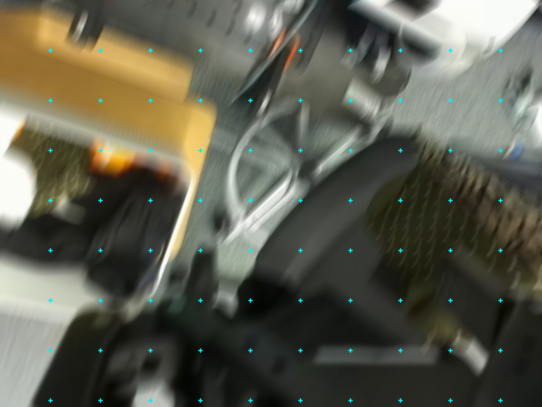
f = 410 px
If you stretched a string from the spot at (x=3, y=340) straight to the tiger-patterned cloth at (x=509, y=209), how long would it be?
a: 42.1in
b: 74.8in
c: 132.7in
b
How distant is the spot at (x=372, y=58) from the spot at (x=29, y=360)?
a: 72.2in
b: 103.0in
a
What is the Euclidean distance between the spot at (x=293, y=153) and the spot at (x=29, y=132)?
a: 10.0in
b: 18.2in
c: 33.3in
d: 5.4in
c
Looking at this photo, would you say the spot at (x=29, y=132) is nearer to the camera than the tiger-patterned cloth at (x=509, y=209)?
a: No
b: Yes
a
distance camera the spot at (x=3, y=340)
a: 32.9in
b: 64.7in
b
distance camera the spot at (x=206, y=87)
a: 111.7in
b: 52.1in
b
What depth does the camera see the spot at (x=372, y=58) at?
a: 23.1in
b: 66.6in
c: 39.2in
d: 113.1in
a
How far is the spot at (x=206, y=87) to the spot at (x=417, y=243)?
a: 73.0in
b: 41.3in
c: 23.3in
b
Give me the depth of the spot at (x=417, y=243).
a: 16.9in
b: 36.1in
a
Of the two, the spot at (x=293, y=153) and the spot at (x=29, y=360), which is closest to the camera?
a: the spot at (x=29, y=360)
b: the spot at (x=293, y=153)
b
